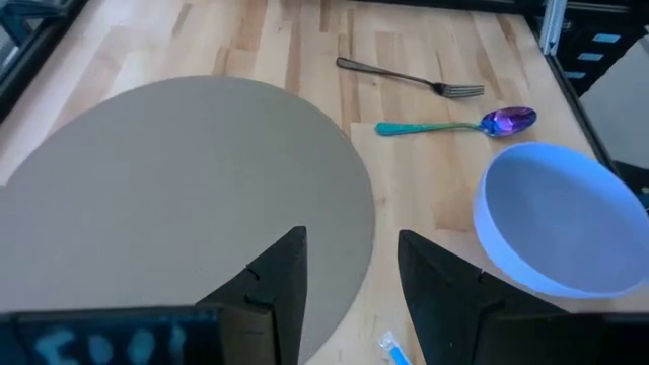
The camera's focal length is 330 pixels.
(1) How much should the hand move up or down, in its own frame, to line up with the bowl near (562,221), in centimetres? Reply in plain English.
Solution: The up/down move of the end effector in its own frame that lines it up with the bowl near (562,221) is 9.9 centimetres down.
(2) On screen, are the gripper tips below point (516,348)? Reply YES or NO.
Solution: NO.
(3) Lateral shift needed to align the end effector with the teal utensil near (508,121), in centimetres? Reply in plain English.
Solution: I need to move sideways to line up with the teal utensil near (508,121), and the move is 21.6 centimetres right.
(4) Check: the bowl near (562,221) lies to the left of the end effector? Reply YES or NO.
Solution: NO
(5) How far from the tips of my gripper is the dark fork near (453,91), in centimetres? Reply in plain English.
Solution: From the fingertips, the distance to the dark fork near (453,91) comes to 41.4 centimetres.
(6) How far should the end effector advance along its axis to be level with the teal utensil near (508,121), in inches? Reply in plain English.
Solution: Counting only the direction the gripper points, the teal utensil near (508,121) is ahead of the jaw tips by 12.4 inches.
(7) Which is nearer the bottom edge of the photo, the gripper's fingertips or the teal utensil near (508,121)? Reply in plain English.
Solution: The gripper's fingertips are nearer the bottom of the photo than the teal utensil near (508,121).
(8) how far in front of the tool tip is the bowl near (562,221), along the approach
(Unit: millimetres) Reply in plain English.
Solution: In the pointing direction, the distance still to close between the jaws and the bowl near (562,221) is 217 millimetres.
